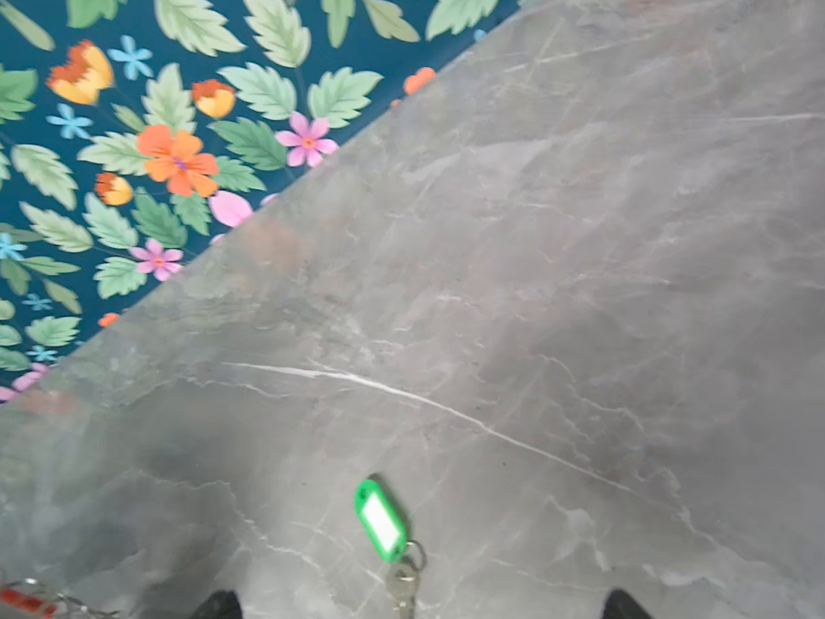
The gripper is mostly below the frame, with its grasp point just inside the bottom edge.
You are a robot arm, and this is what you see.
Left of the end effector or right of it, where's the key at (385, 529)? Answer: From what I can see, left.
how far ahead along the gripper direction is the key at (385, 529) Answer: 124 millimeters forward.
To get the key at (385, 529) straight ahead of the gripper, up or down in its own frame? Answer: Move the gripper down.
